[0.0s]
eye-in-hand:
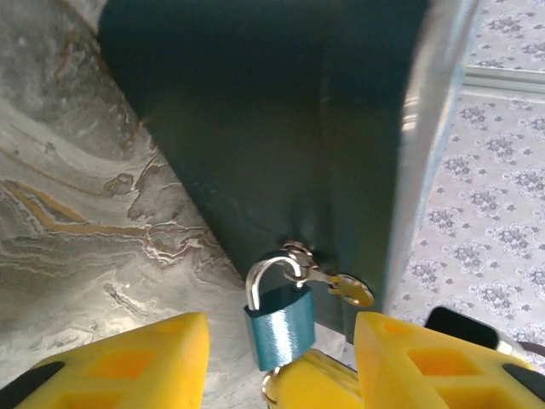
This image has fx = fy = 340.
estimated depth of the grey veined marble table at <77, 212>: 3.4 inches
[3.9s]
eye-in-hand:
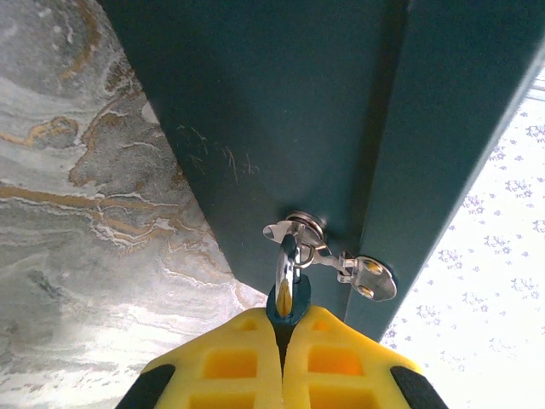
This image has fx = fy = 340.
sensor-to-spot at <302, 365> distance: 2.5 inches
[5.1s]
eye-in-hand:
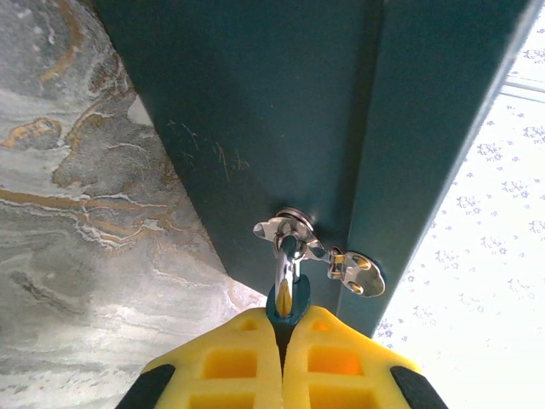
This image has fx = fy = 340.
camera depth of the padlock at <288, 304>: 3.4 inches
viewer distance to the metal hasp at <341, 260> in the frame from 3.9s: 3.4 inches
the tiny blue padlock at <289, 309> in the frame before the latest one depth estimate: 3.2 inches
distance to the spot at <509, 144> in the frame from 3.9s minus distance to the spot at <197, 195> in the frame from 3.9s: 21.3 inches
